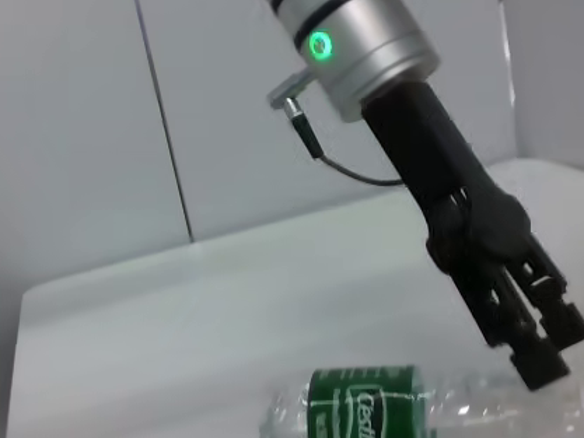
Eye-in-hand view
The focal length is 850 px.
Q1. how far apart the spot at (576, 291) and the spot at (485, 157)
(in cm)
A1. Approximately 39.5 centimeters

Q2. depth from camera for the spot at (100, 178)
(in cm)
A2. Approximately 90.2 centimeters

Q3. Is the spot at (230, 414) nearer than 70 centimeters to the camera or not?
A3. Yes

